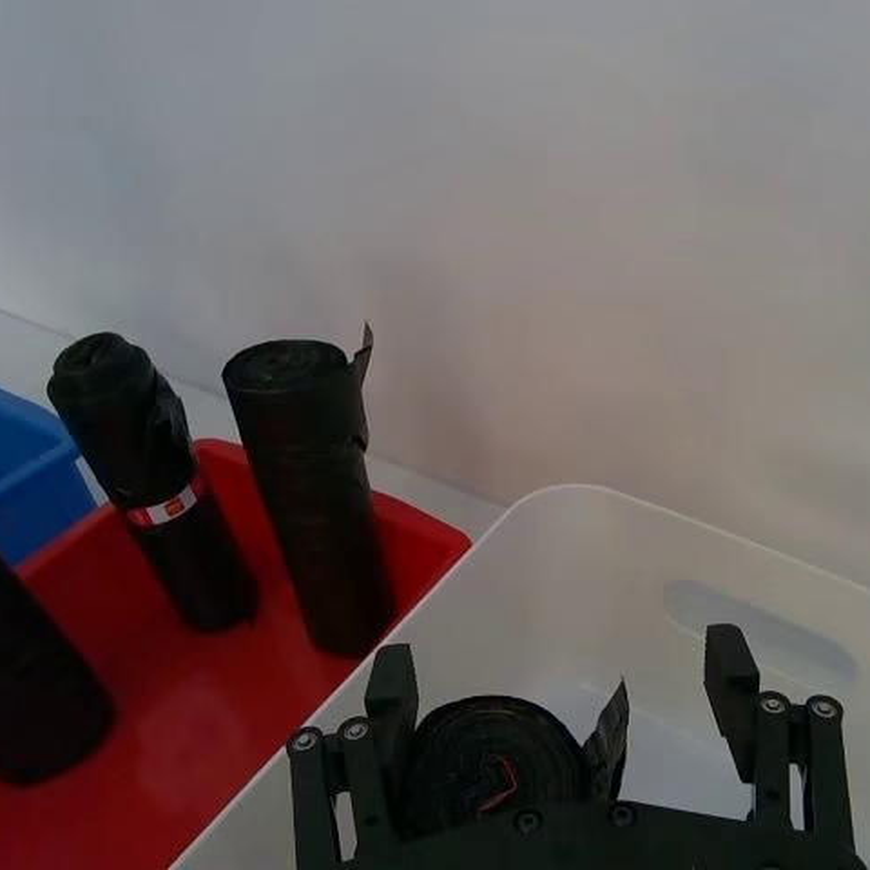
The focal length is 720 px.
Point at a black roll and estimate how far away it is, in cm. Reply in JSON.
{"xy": [118, 406], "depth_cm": 27.8}
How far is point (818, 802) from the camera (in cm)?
12.5
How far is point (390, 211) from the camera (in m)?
0.354
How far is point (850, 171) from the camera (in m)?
0.244
